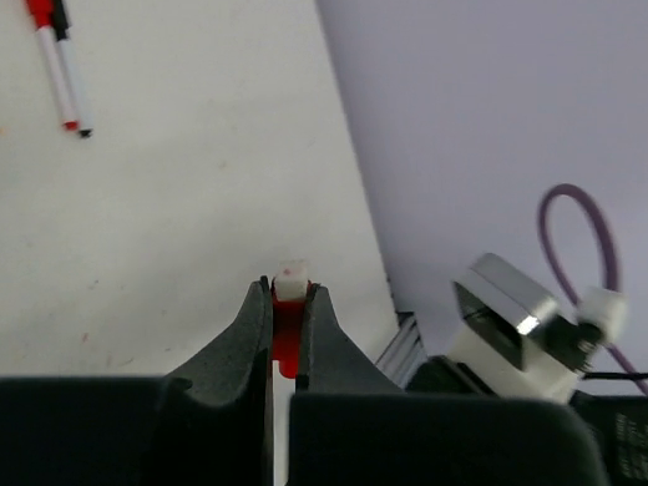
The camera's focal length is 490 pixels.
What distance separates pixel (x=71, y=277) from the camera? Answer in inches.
Approximately 13.6 in
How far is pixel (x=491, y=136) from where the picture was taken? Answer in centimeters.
Approximately 71.3 cm
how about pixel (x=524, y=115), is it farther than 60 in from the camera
No
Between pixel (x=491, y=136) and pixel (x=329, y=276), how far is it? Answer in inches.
Approximately 12.5 in
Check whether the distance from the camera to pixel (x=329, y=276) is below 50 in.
Yes
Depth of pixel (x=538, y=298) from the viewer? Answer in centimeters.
Approximately 21.2 cm
